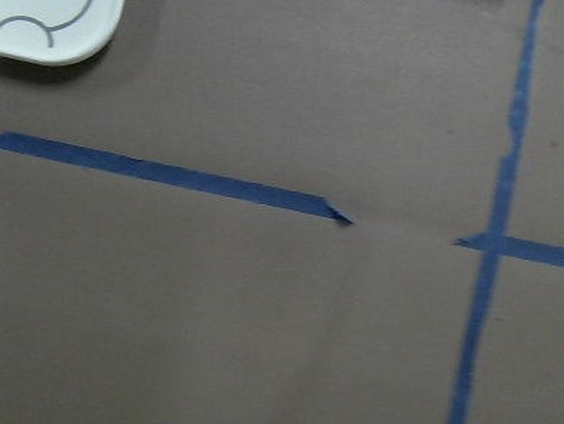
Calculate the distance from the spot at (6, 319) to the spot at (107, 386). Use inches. about 2.4 in
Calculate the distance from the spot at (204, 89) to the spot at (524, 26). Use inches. about 6.8 in
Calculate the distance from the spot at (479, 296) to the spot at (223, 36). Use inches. about 7.4 in
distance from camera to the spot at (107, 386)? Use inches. about 12.6 in
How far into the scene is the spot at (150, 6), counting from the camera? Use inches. about 13.4 in
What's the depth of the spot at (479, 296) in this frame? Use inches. about 13.6 in
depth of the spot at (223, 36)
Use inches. about 13.5 in
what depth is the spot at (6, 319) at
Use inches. about 12.5 in
